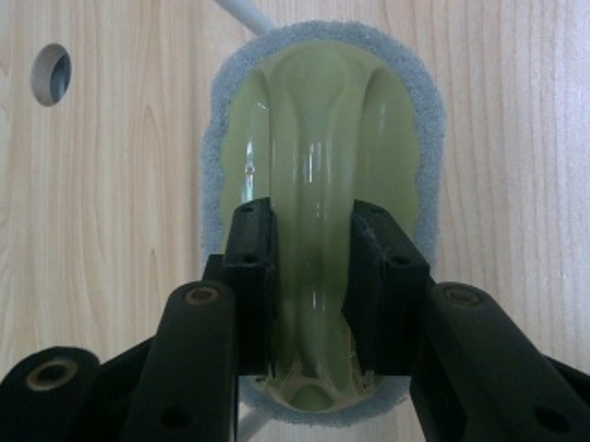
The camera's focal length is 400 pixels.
What is the depth value of point 535,306?
Point 535,306 sits about 7.1 inches away.
What's the camera's distance to point 177,325?
Looks like 2.5 inches.
Camera distance of point 447,347?
It's 2.6 inches away.
how far away is point 288,118 from the camera in this shot
3.9 inches.
How distant is point 177,325 from point 557,23?
It comes to 8.0 inches.
